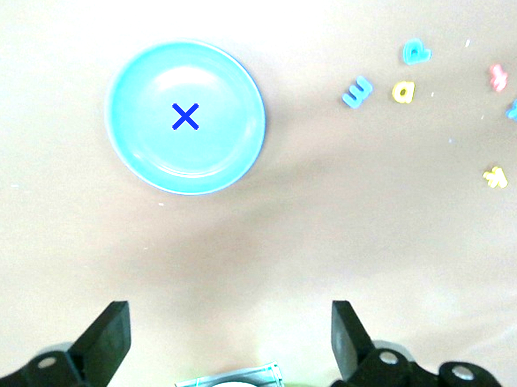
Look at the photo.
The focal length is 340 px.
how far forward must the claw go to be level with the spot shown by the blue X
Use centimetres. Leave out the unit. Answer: 29.6
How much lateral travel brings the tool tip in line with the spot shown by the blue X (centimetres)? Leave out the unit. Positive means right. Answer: -8.0
